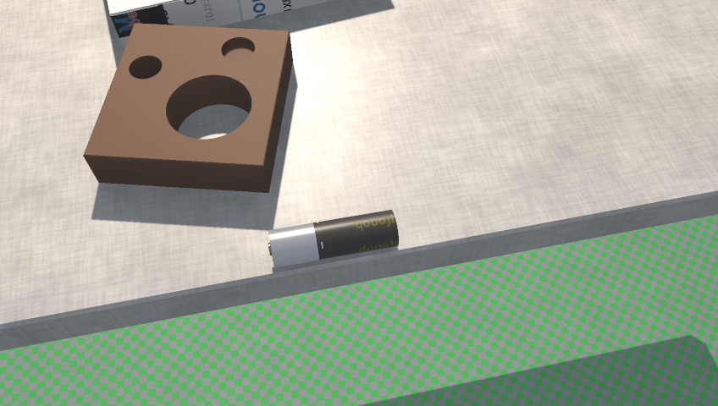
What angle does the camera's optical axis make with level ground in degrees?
57°
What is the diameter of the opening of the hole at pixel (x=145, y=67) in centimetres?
2.1cm
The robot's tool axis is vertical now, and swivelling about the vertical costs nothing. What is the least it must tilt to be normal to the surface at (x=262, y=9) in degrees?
90°
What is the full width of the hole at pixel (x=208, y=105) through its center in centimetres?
5.2cm
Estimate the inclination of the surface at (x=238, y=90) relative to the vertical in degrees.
0°
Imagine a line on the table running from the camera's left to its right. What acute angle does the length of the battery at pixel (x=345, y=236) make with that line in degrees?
11°
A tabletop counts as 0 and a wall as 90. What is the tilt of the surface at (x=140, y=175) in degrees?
90°
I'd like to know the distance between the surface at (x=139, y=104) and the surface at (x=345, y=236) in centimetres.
15.5cm
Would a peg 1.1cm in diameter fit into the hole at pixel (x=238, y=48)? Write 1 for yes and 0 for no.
1
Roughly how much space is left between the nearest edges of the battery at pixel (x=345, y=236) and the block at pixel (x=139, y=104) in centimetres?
3.4cm
